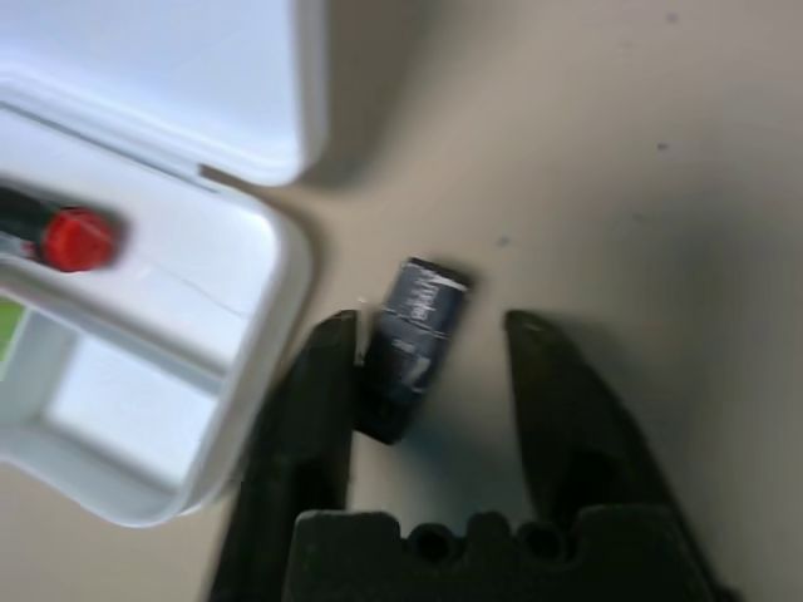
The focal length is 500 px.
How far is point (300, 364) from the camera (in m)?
0.100
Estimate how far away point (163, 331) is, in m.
0.136
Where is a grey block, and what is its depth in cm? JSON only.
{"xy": [414, 337], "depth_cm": 11.3}
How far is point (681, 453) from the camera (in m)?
0.111
